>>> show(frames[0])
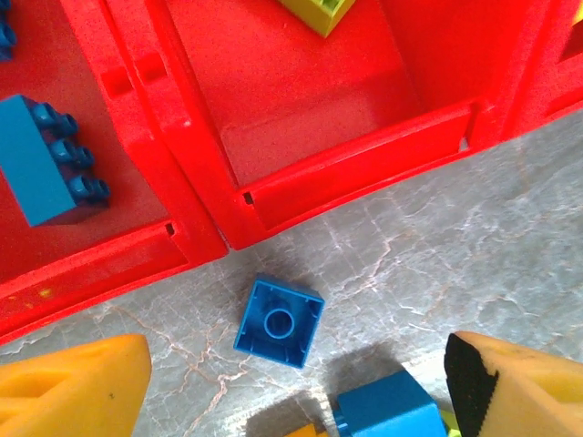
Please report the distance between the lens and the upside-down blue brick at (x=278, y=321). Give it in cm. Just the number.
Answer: 17.1
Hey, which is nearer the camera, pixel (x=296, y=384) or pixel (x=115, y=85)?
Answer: pixel (x=115, y=85)
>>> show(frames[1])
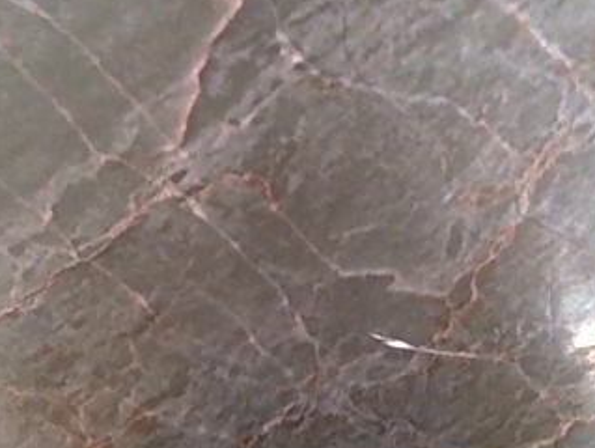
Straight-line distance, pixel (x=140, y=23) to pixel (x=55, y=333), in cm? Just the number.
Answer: 3.5
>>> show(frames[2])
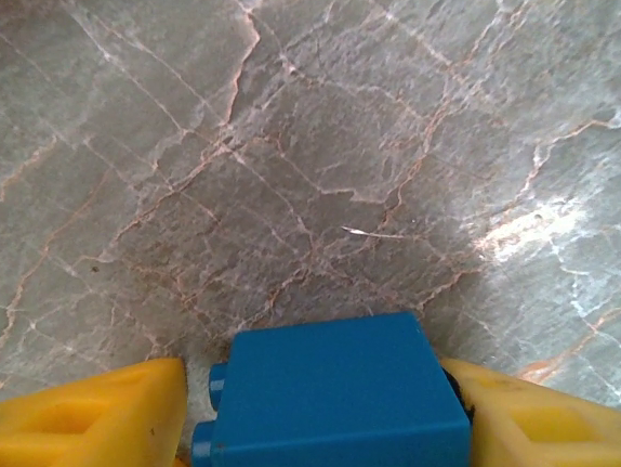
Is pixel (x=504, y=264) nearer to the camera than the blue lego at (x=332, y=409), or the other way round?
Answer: blue lego at (x=332, y=409)
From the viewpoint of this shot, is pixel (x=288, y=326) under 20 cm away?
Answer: Yes.
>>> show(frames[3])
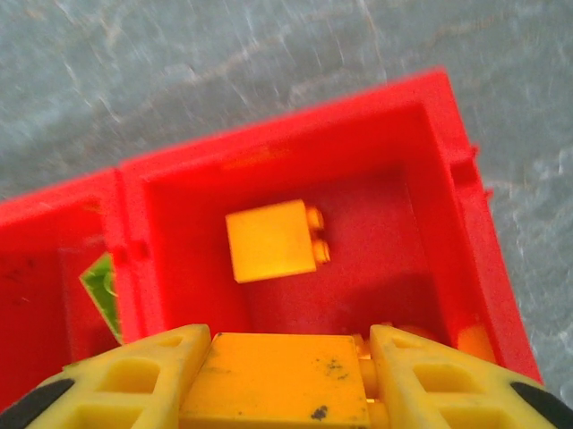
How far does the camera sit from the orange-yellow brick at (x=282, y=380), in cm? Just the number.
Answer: 7.2
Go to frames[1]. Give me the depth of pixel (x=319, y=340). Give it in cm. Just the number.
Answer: 8.3
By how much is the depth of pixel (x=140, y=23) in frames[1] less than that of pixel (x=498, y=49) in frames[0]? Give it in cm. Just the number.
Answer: 4.6
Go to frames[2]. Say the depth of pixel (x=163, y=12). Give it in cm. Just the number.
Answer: 7.0
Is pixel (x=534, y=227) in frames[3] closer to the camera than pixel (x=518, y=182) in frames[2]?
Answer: No.
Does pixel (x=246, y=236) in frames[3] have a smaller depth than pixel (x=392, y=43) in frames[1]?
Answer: No.
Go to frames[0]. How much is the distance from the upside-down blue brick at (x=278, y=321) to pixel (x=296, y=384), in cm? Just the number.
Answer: 3.5
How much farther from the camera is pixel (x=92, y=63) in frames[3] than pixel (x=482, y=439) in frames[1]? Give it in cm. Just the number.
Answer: 15.2
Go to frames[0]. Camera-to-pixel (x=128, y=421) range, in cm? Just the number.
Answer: 8.9
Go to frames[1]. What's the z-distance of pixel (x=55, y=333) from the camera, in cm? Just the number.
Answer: 8.3
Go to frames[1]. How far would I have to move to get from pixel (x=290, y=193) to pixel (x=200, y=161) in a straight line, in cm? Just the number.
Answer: 1.0
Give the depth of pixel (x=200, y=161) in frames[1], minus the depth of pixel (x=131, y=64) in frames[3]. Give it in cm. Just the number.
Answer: -15.2
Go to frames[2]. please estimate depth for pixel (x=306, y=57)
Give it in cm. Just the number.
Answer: 7.4
